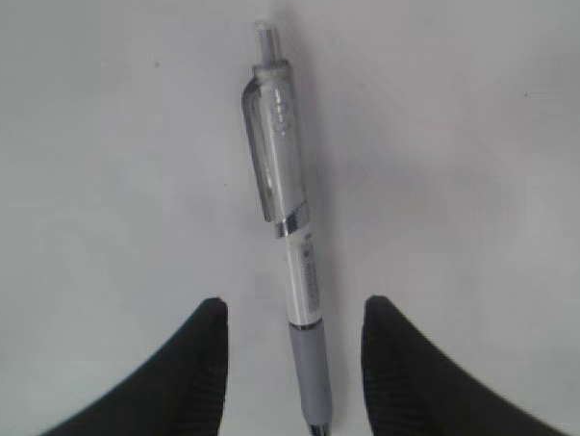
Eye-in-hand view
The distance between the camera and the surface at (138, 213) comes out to 16 centimetres.
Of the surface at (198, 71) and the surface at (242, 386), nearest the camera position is the surface at (198, 71).
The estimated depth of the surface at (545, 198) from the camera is 15 centimetres.
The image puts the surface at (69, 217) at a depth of 16 centimetres.
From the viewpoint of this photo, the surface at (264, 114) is 14 centimetres away.
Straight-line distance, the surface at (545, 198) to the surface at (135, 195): 13 centimetres.
